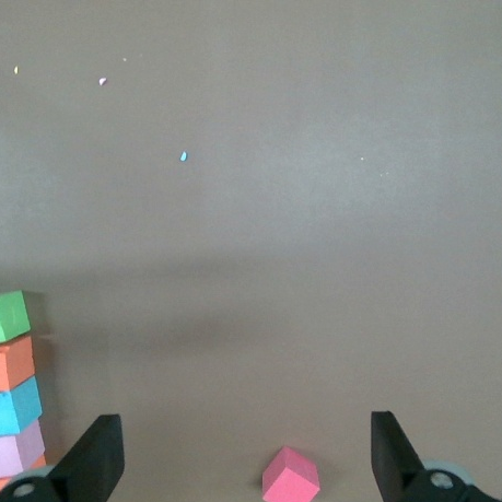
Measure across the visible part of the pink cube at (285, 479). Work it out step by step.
True size ≈ 7.8 cm
Endpoints: (267, 467), (313, 497)
Size in pixels = √((313 - 267)² + (497 - 467)²) = 55 px
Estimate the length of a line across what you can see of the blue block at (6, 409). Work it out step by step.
True size ≈ 6.3 cm
Endpoints: (1, 391), (15, 434)
Size in pixels = √((15 - 1)² + (434 - 391)²) = 45 px
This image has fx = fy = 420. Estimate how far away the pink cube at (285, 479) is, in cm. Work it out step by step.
Distance = focal length × true size / size in pixels = 420 × 7.8 / 55 = 59.6 cm
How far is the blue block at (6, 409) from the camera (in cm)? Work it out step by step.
Distance = focal length × true size / size in pixels = 420 × 6.3 / 45 = 58.8 cm
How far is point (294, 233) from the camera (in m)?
0.60
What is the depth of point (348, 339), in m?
0.63
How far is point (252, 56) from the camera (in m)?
0.57
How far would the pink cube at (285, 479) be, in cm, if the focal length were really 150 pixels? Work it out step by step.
Distance = focal length × true size / size in pixels = 150 × 7.8 / 55 = 21.3 cm
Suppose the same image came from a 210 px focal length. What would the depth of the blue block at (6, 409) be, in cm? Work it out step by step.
Distance = focal length × true size / size in pixels = 210 × 6.3 / 45 = 29.4 cm
